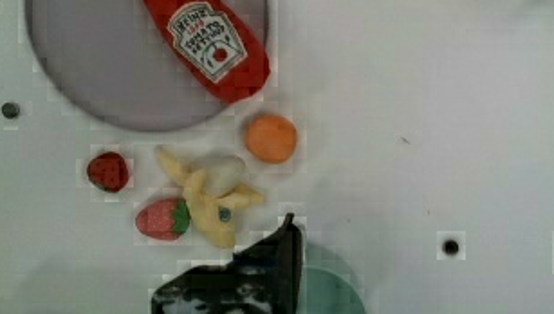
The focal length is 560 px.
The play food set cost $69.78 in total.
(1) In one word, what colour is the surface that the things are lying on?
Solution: White
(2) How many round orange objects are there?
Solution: There is one round orange object.
(3) How far off is the ketchup at pixel column 195, row 18 from whoever took this picture, in mm? Digits only.
Solution: 472
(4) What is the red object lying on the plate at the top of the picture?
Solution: A Heinz ketchup bottle
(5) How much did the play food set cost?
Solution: $69.78
